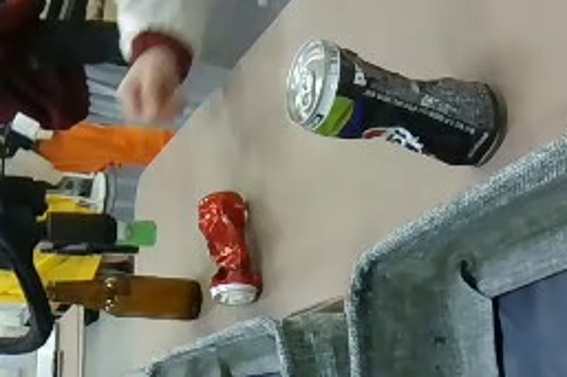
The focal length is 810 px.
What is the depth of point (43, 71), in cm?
220.9
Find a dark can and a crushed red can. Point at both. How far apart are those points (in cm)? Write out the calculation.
Dark can: pixel (446, 120), depth ≈ 47.1 cm
Crushed red can: pixel (237, 285), depth ≈ 82.4 cm
Offset across the image ≈ 16.1 cm
Depth offset = 82.4 − 47.1 = 35.3 cm
Distance = √(offset across the image² + depth offset²) = √(16.1² + 35.3²) = 38.8 cm
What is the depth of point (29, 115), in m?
2.326
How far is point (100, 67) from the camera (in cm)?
232.2
